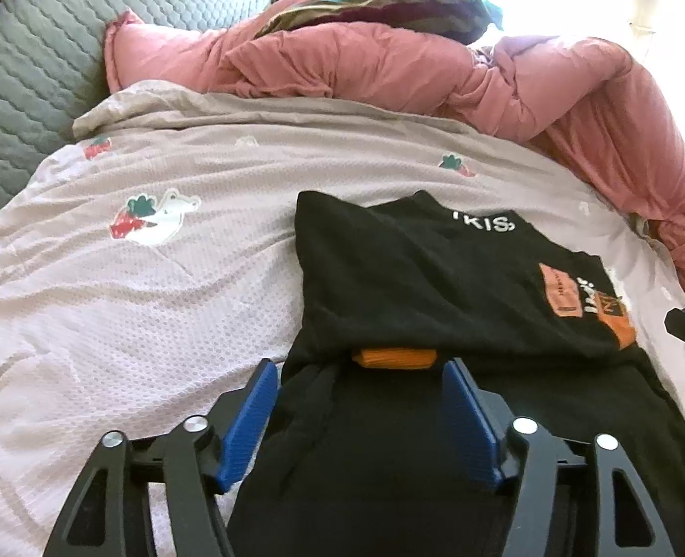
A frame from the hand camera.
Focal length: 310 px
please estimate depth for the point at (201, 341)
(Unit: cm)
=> 18.2
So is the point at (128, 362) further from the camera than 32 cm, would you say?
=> nope
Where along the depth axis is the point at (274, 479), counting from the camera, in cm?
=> 10.9
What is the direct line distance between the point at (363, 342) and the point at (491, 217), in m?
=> 0.251
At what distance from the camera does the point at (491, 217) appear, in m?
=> 0.330
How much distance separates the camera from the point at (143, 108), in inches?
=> 15.4
